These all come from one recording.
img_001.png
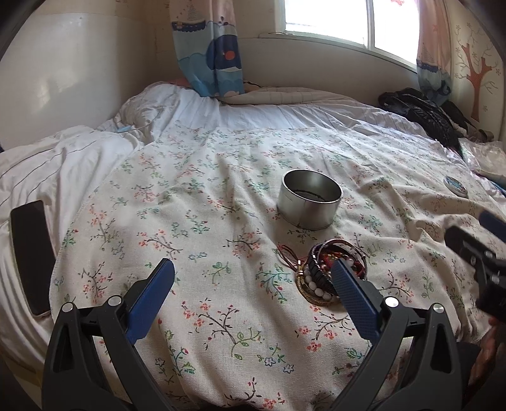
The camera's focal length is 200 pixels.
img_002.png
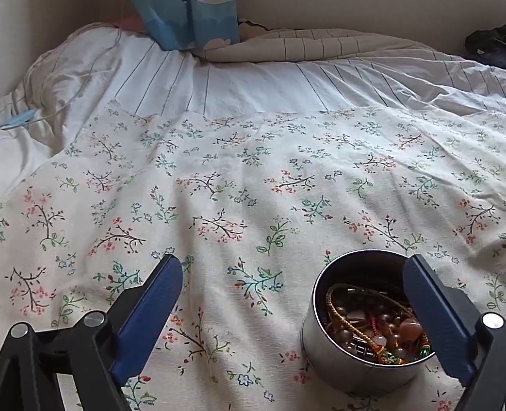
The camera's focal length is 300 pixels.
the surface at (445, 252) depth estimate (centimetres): 24
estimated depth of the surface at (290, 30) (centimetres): 84
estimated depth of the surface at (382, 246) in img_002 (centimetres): 26
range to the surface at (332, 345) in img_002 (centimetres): 15
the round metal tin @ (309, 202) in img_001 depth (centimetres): 25
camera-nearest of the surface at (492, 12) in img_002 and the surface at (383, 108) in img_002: surface at (383, 108) in img_002
